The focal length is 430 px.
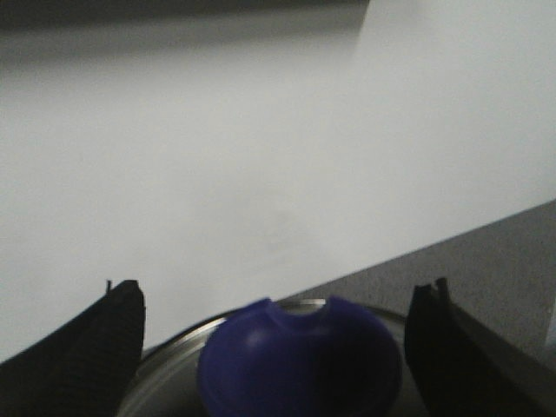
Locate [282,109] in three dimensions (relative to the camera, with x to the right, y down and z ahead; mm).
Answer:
(4, -75, 389)

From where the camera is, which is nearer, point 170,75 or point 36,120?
point 36,120

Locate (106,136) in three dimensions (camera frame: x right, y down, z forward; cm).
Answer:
(-13.2, -4.2, 32.9)

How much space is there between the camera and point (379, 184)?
473 millimetres

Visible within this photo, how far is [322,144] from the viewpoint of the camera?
422 mm

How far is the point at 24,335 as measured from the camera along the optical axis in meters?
0.35

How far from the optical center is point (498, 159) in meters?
0.55

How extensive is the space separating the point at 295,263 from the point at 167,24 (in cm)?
26.4

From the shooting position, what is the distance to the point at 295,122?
40.0cm

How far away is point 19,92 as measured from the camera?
29.6 centimetres

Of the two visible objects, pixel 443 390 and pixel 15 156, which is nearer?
pixel 443 390

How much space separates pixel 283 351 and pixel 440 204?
43.6cm

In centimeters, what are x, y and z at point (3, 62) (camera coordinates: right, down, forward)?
(-18.2, -8.5, 28.6)

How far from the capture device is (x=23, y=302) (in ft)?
1.13

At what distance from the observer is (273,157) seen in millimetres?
401

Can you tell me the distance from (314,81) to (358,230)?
0.587 feet

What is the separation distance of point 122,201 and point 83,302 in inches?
3.79

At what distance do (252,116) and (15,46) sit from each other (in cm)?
18.0

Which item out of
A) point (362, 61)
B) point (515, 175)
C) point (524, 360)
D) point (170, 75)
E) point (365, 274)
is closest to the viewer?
point (524, 360)

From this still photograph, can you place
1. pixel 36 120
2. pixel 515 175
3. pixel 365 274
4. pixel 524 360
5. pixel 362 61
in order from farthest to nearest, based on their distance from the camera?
pixel 515 175 > pixel 365 274 > pixel 362 61 > pixel 36 120 > pixel 524 360

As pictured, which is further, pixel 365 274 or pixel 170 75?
pixel 365 274

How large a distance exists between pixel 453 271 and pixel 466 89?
20.6 cm

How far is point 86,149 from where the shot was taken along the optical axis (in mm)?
326
